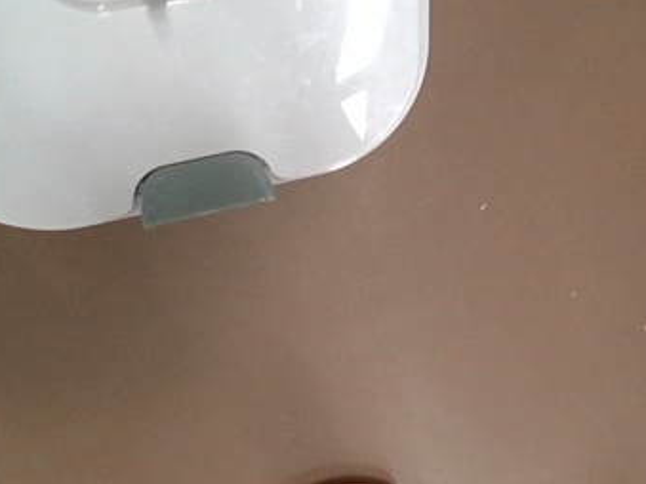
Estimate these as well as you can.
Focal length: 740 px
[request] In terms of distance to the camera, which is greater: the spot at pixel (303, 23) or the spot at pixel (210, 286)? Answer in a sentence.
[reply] Of the spot at pixel (303, 23) and the spot at pixel (210, 286), the more distant from the viewpoint is the spot at pixel (210, 286).
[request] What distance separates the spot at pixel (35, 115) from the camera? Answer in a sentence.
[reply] Measured from the camera, the spot at pixel (35, 115) is 325 mm away.
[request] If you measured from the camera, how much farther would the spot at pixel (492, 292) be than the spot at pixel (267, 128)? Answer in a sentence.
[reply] The range offset of the spot at pixel (492, 292) beyond the spot at pixel (267, 128) is 334 mm.
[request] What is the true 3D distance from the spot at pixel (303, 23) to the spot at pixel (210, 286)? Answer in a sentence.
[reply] The straight-line distance between the spot at pixel (303, 23) and the spot at pixel (210, 286) is 311 mm.
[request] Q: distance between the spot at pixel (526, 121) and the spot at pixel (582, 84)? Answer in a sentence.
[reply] Measured point to point, the spot at pixel (526, 121) and the spot at pixel (582, 84) are 52 mm apart.
